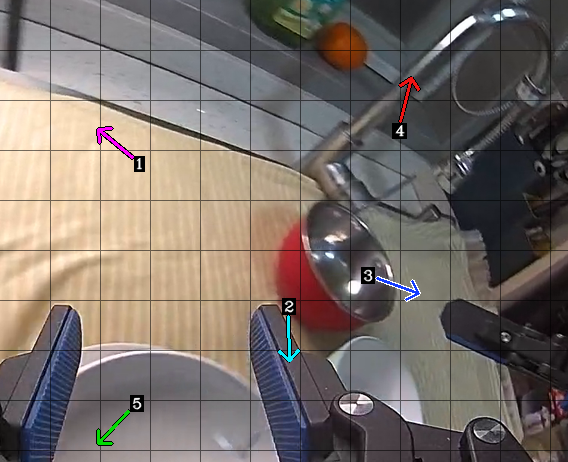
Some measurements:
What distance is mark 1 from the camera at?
342 mm

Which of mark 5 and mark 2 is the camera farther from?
mark 5

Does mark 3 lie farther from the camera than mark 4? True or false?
true

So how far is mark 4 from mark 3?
252 mm

